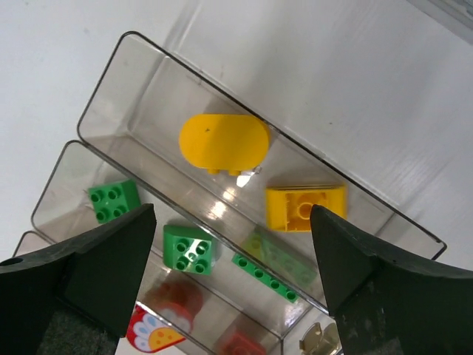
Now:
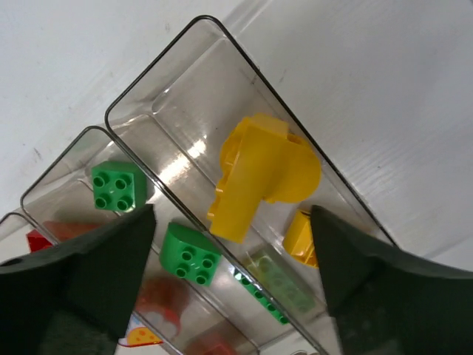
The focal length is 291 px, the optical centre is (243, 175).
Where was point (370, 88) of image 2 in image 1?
[297, 58]
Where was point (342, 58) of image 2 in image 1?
[265, 41]
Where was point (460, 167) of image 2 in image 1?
[405, 102]
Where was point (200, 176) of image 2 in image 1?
[182, 176]
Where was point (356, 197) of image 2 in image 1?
[320, 157]
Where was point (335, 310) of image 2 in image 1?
on the gripper
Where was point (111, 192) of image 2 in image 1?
[106, 204]
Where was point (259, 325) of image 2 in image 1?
[274, 312]
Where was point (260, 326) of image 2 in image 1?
[276, 312]
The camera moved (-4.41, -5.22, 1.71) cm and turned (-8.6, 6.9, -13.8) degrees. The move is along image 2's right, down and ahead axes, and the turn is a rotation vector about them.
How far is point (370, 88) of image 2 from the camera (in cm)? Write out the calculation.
Match in image 1: (297, 58)
Lens distortion: small
Without the rotation = (297, 58) rotated by (8.6, -6.9, 13.8) degrees = (297, 21)
Parallax in x = 297 - 370 = -73 px
Pixels from centre = 297 - 243 = 54 px
Depth = (focal length × move right - pixels from centre × move ahead) / parallax = (291 × (-4.41) - 54 × 1.71) / (-73) = (-1283.31 - 92.34) / (-73) = -1375.65 / (-73) = 18.8 cm
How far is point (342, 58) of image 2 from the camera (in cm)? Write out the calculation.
Match in image 1: (265, 41)
Lens distortion: small
Without the rotation = (265, 41) rotated by (8.6, -6.9, 13.8) degrees = (270, -9)
Parallax in x = 270 - 342 = -72 px
Pixels from centre = 270 - 243 = 27 px
Depth = (focal length × move right - pixels from centre × move ahead) / parallax = (291 × (-4.41) - 27 × 1.71) / (-72) = (-1283.31 - 46.17) / (-72) = -1329.48 / (-72) = 18.5 cm
